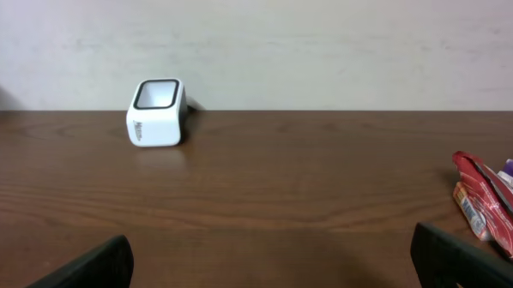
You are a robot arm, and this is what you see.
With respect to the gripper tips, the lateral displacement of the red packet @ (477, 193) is 0.238 m right.
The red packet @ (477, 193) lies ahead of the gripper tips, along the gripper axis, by 0.193 m.
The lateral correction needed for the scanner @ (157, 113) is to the left.
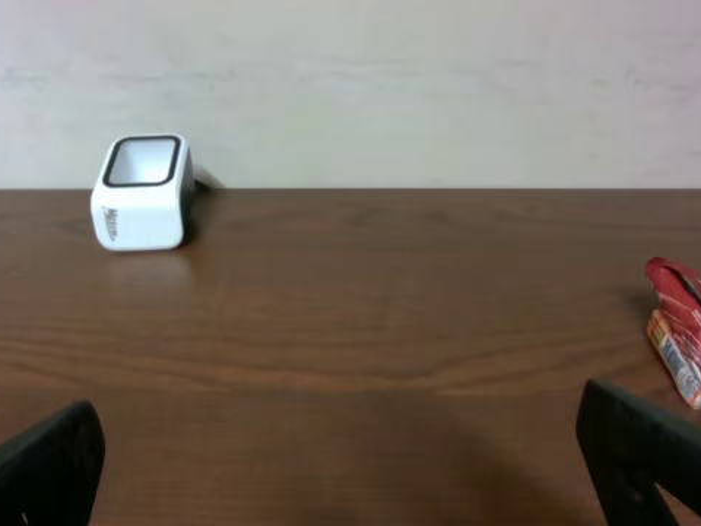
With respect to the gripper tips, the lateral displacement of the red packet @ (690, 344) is 0.236 m right.
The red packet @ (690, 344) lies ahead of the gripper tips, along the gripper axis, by 0.187 m.
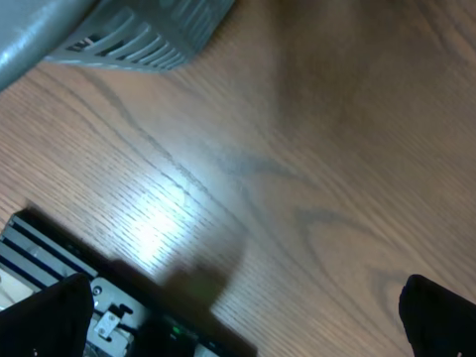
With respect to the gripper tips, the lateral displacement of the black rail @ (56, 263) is 0.199 m left.
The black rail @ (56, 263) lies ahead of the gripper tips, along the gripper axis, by 0.191 m.
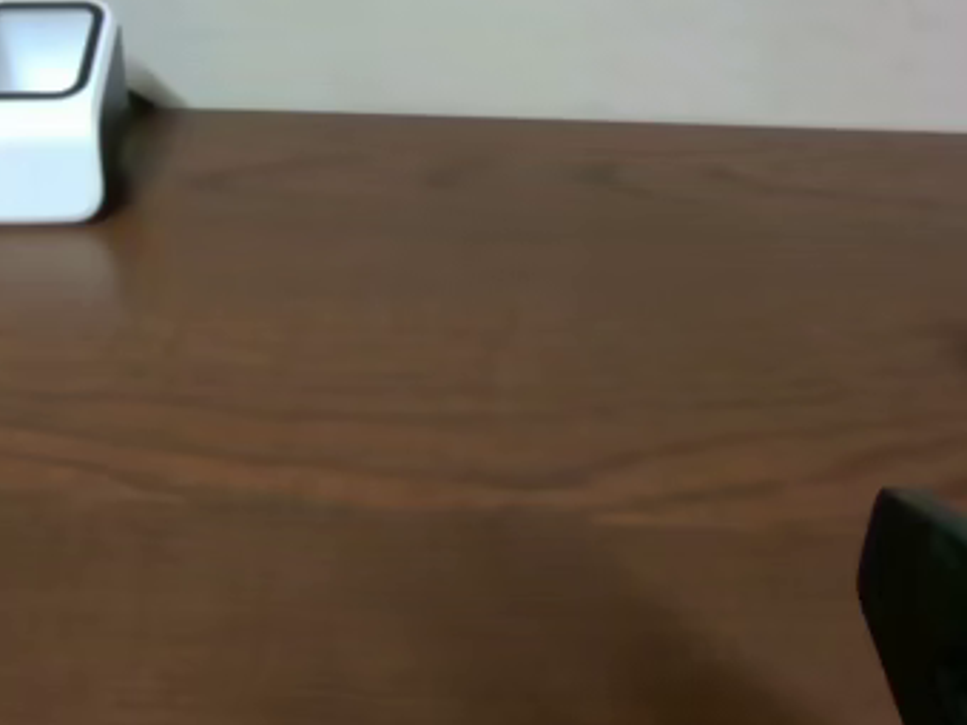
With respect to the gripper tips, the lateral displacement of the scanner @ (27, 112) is 0.174 m left.
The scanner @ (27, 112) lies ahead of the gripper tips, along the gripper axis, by 0.371 m.
